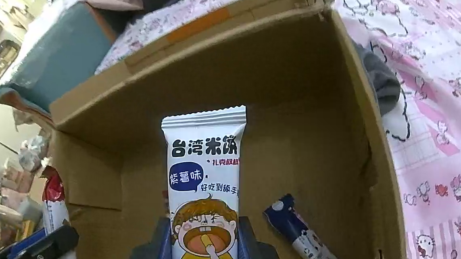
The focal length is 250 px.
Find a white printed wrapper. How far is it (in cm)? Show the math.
Pixel: (203, 141)
Opposite edges: (169, 208), (238, 208)
Apparent size = 238 - 169 = 69 px
Real size ≈ 3.1 cm
Depth = focal length * real size / apparent size = 250 * 3.1 / 69 = 11.2 cm
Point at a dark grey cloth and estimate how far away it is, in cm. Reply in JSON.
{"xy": [385, 85], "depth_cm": 18.2}
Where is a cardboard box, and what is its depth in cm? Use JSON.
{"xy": [277, 52], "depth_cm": 15.2}
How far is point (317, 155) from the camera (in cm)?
19.4
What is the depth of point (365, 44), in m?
0.229
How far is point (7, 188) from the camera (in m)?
1.692
